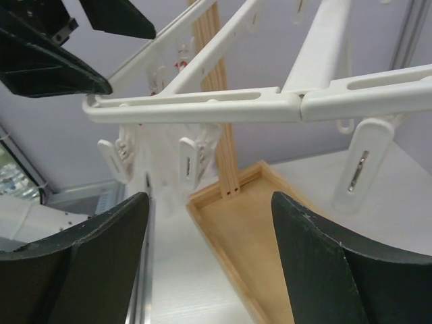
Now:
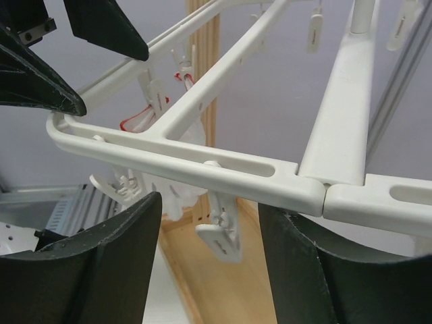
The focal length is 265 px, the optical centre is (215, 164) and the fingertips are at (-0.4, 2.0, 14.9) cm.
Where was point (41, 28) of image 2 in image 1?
[67, 28]
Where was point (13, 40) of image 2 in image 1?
[49, 42]
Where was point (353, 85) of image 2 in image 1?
[327, 27]
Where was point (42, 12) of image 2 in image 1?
[64, 13]
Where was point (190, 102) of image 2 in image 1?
[195, 66]
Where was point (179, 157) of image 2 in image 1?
[187, 102]
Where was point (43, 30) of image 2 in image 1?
[68, 30]
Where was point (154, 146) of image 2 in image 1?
[167, 100]
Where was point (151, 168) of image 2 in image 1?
[166, 116]
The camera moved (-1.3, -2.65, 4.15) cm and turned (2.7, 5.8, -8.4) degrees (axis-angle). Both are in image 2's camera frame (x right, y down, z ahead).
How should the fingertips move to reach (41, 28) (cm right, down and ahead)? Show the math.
Match in image 1: (67, 28)
Lens distortion: small
With the camera's turn undone = (67, 28) rotated by (-2.7, -5.8, 8.4) degrees = (56, 13)
Parallax in x = 56 - 41 = 15 px
Pixels from centre = 56 - 215 = -159 px
Depth = (focal length × move right - pixels from centre × move ahead) / parallax = (265 × (-1.3) - (-159) × 4.15) / 15 = (-344.5 - (-659.85)) / 15 = 315.35 / 15 = 21.0 cm
Right of the camera ≈ -14.0 cm
Down from the camera ≈ -10.8 cm
Offset = (right, down, depth) - fingertips = (-14.0, -10.8, 21.0) - (-0.4, 2.0, 14.9) = (-13.6, -12.8, 6.1) cm
Between the fingers? no
